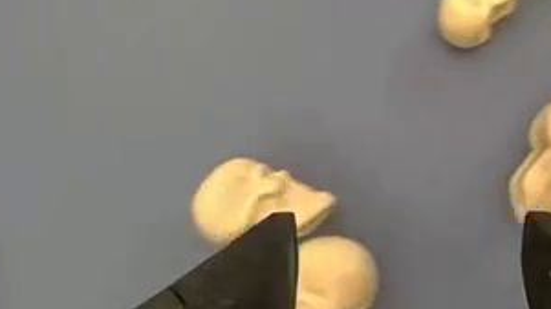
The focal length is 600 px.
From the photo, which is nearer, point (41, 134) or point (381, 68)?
point (381, 68)

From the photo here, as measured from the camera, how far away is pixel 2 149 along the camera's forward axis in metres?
0.185

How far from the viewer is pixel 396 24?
0.163 meters

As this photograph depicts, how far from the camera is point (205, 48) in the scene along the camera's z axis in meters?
0.175

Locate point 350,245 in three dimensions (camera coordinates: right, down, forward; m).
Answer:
(0.019, 0.022, 0.143)

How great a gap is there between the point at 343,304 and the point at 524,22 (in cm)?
9.0

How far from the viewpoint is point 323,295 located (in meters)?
0.140

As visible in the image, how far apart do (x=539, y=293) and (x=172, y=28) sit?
12.6 centimetres

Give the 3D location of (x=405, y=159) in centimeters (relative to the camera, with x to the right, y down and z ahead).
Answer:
(3.5, 0.1, 15.6)

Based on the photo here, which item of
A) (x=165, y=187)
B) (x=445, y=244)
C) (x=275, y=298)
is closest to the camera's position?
(x=275, y=298)

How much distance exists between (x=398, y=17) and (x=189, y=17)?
0.200 ft

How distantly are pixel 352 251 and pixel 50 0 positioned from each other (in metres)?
0.121

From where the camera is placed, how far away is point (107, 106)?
0.589 ft

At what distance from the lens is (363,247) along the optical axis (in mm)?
146

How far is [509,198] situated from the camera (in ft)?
0.486

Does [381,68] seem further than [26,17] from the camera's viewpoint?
No

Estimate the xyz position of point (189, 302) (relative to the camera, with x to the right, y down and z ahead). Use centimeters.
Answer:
(-1.0, 1.7, 7.1)

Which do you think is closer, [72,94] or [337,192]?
[337,192]

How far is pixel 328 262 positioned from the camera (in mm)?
141

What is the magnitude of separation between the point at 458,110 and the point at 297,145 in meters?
0.045

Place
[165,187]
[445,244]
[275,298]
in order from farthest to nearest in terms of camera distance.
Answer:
[165,187], [445,244], [275,298]

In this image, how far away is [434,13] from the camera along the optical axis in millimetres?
161

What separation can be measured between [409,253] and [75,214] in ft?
0.308
